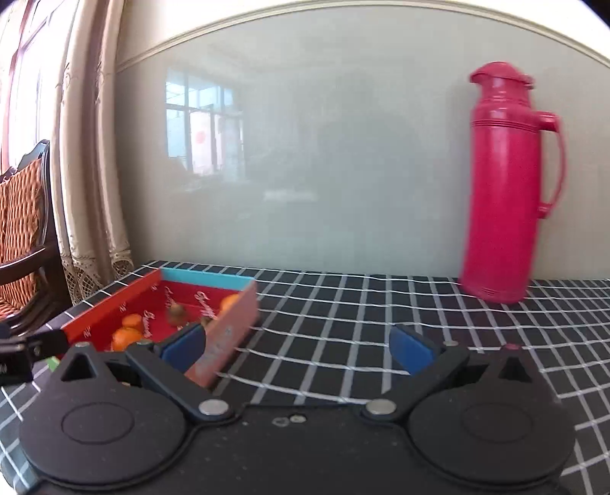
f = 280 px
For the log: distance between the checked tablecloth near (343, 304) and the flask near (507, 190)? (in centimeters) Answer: Roughly 31.1 cm in a straight line.
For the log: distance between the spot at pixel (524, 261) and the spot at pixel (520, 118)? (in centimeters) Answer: Roughly 22.4 cm in a straight line.
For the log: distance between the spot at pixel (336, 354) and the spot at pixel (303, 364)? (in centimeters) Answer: Roughly 4.0 cm in a straight line.
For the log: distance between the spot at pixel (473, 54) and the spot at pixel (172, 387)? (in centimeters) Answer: Roughly 62.7 cm in a straight line.
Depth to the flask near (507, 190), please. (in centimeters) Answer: 33.1 cm.
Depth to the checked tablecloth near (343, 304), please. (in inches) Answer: The depth is 16.2 in.
